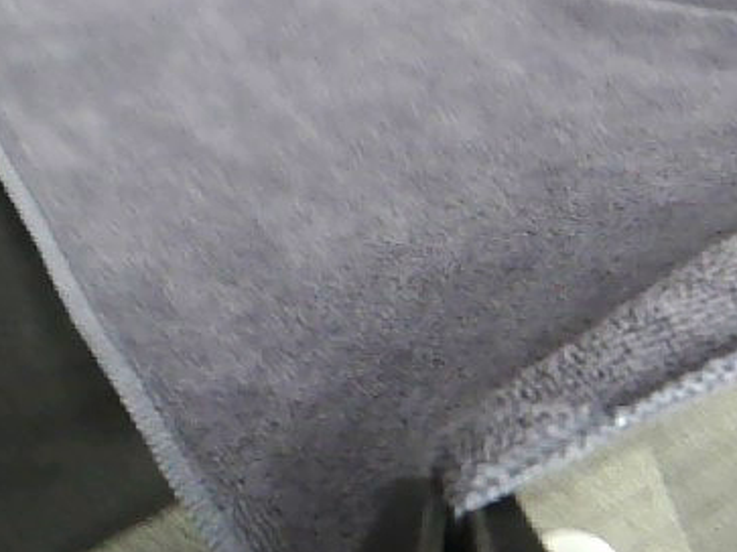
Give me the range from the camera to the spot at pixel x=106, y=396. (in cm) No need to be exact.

Its depth is about 40 cm.

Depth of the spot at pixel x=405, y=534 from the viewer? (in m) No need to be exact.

Approximately 0.10 m.

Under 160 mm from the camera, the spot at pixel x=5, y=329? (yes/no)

No

